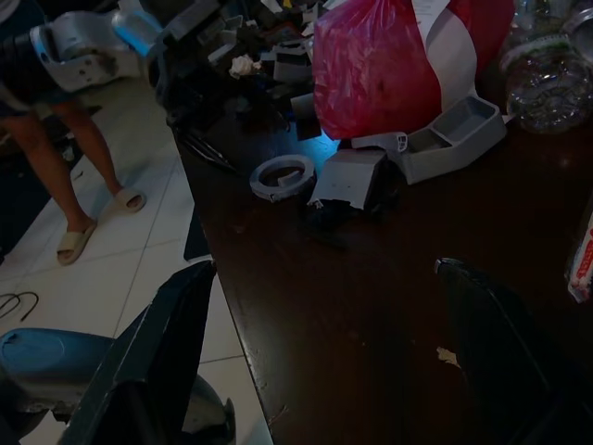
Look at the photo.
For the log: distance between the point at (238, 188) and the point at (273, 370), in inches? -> approx 8.7 inches
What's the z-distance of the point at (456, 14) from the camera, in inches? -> Approximately 13.9 inches.
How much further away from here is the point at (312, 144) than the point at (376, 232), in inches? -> Just about 5.5 inches.
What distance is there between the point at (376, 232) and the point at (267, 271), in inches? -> approx 3.7 inches
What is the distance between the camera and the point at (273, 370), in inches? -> Approximately 9.3 inches.
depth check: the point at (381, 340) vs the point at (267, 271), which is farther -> The point at (267, 271) sits farther back.
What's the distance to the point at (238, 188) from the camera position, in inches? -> Its depth is about 16.1 inches.
